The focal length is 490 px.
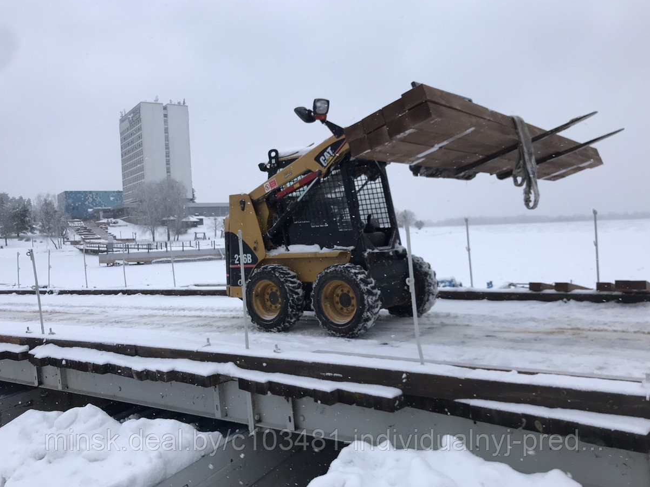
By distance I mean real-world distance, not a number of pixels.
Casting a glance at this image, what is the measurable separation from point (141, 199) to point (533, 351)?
253 feet

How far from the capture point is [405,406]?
4.17 m

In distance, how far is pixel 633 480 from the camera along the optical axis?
10.9 feet

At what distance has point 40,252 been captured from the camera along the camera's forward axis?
159 ft

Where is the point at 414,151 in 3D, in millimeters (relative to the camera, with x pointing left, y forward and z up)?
(-922, 5090, 955)

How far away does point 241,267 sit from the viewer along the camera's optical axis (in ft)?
17.7

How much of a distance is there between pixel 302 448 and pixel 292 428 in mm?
1639

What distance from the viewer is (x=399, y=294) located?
261 inches

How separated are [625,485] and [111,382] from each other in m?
5.84

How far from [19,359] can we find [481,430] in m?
6.46

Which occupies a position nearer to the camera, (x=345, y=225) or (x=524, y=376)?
(x=524, y=376)

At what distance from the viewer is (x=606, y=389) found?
331 centimetres

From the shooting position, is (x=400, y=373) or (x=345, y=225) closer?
(x=400, y=373)

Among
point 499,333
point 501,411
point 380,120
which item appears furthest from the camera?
point 499,333

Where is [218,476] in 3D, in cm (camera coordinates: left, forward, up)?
(115, 530, -252)

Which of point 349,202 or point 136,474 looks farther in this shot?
point 349,202

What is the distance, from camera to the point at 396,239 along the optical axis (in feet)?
23.1

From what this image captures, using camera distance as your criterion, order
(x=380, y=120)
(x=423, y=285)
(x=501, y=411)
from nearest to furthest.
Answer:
(x=501, y=411) < (x=380, y=120) < (x=423, y=285)

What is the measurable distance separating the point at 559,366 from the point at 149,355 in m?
4.46

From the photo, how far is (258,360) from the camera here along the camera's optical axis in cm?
505

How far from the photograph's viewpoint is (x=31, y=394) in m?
8.69

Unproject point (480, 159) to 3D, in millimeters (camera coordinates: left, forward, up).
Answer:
(-1841, 5841, 999)

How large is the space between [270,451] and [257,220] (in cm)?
312
